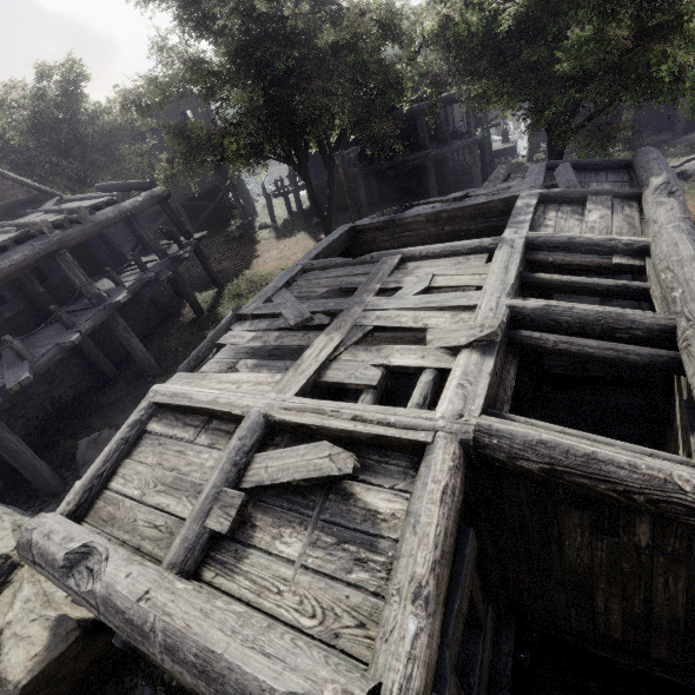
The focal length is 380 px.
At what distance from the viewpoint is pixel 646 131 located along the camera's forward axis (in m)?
20.4

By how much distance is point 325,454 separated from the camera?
11.9ft

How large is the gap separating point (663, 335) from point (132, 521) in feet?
20.8

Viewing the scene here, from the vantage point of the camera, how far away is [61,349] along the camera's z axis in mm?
9798

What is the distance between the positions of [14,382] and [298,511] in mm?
8392

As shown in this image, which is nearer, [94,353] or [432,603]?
[432,603]

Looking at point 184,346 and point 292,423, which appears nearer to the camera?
point 292,423

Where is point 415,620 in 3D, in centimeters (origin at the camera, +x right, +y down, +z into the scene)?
(45, 184, 253)

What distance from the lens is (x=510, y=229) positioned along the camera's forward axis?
22.3 feet

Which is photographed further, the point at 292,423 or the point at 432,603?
the point at 292,423

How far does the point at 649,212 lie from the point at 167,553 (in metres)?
8.47

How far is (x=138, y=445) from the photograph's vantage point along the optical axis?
519 centimetres

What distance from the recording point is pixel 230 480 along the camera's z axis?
3981 mm

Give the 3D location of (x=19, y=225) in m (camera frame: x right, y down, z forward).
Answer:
(-9.05, -3.35, 10.26)

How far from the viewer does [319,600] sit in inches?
117

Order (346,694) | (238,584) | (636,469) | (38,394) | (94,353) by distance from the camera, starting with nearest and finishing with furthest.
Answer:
1. (346,694)
2. (636,469)
3. (238,584)
4. (38,394)
5. (94,353)

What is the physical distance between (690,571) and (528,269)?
4598 mm

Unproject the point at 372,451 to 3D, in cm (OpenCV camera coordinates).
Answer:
(25, 104, 375)

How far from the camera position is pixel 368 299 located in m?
6.20

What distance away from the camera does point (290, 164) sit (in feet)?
58.8

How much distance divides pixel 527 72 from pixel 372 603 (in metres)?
13.9

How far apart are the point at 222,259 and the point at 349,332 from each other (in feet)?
66.2

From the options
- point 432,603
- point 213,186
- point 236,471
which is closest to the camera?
point 432,603
